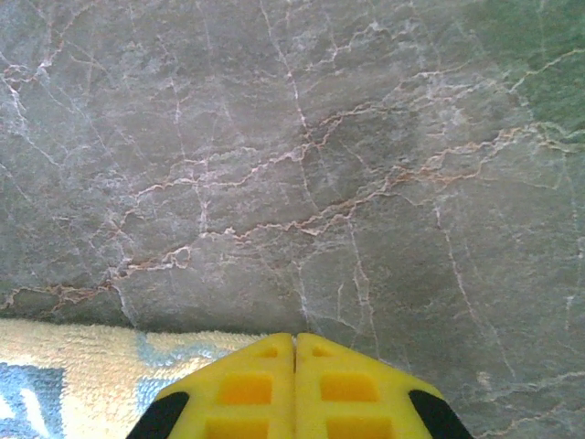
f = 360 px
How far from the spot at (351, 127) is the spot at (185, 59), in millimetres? 45 millimeters
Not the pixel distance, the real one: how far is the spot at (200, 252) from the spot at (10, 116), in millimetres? 67 millimeters
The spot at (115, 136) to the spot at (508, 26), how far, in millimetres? 99 millimeters
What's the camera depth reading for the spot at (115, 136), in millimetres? 96 millimeters
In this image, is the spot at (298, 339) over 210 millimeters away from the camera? no
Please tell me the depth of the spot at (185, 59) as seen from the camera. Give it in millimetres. 90 millimeters
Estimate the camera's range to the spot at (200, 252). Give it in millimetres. 99 millimeters
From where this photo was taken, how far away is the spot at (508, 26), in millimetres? 77 millimeters
